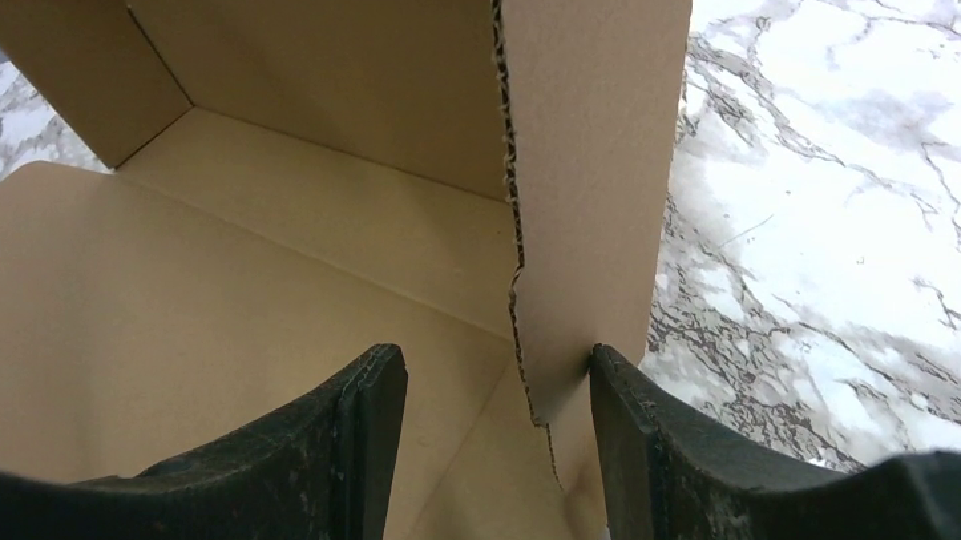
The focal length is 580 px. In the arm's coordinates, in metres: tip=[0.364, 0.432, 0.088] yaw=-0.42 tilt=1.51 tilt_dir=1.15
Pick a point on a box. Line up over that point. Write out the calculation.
Box: pixel (376, 170)
Spot straight below the gripper: (516, 453)
Error right in the picture: about -0.069 m
Error up in the picture: about 0.147 m
Picture right, in the arm's axes = (cos(yaw), sin(yaw)) = (cos(-0.42), sin(-0.42)) = (0.913, -0.408)
Picture up, in the arm's axes = (-sin(yaw), cos(yaw)) = (0.408, 0.913)
Move = error right * picture right + error up * picture up = -0.069 * (0.913, -0.408) + 0.147 * (0.408, 0.913) = (-0.003, 0.162) m
New position = tip + move = (0.364, 0.432) + (-0.003, 0.162) = (0.361, 0.594) m
Length of the move = sqrt((-0.003)^2 + 0.162^2) = 0.162 m
Lined up before moving (within 0.02 m)? 0.162 >= 0.02, so no
